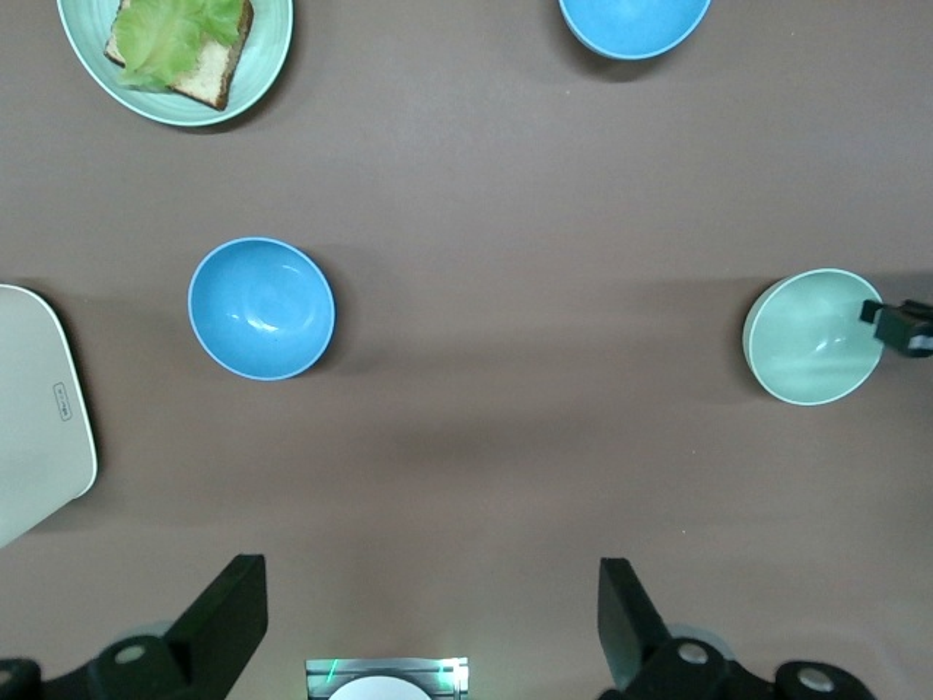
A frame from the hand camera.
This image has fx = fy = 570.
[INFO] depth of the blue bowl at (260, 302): 0.558 m.
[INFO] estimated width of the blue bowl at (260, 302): 0.133 m.
